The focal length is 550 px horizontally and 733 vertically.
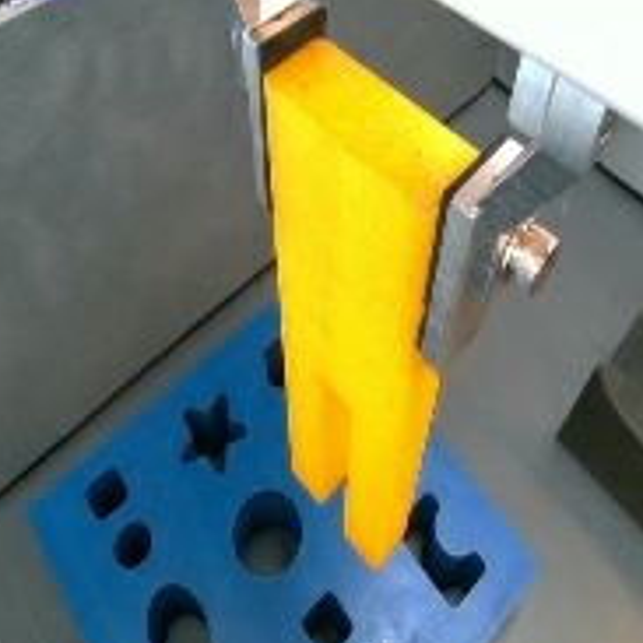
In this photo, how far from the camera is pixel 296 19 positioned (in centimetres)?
13.9

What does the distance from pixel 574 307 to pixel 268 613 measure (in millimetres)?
332

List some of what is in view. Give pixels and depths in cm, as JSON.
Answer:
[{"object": "yellow block", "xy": [356, 296], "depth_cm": 14.6}, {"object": "blue board", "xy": [296, 577], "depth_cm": 31.8}]

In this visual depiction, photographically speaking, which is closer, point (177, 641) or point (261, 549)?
point (177, 641)

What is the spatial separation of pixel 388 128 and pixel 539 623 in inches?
12.51

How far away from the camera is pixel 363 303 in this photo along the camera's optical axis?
0.145m

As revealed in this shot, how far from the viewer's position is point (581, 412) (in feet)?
1.269

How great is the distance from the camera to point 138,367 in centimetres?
43.4

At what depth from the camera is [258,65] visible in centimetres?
13.6

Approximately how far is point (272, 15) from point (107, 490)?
0.291 m

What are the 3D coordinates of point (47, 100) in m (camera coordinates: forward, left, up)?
(0.393, 0.193, 0.117)

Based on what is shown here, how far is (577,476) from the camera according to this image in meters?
0.404

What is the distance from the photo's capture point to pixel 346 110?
131 millimetres

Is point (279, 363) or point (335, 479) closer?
point (335, 479)

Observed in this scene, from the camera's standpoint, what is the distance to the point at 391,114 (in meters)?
0.130

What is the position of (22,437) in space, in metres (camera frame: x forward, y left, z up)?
(0.394, 0.216, -0.063)

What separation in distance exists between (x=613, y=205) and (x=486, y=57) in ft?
0.598
